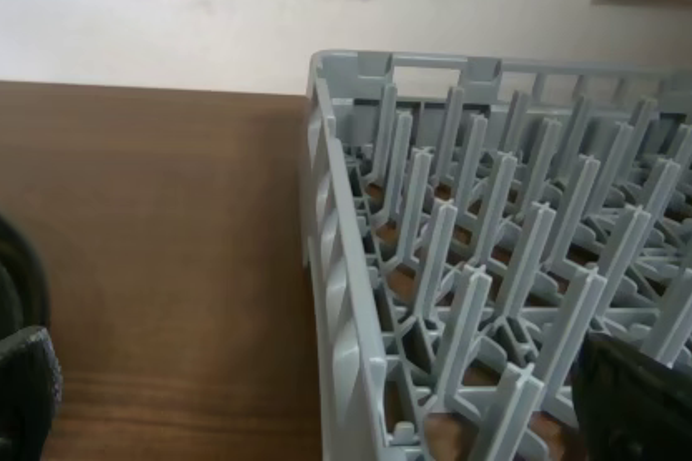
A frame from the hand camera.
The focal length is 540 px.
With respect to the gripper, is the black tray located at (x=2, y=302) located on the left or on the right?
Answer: Left
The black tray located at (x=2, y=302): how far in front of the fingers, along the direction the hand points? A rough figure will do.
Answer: 18 centimeters
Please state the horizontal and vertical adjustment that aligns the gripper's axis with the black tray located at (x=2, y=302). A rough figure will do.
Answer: 18 centimeters left, then 14 centimeters down
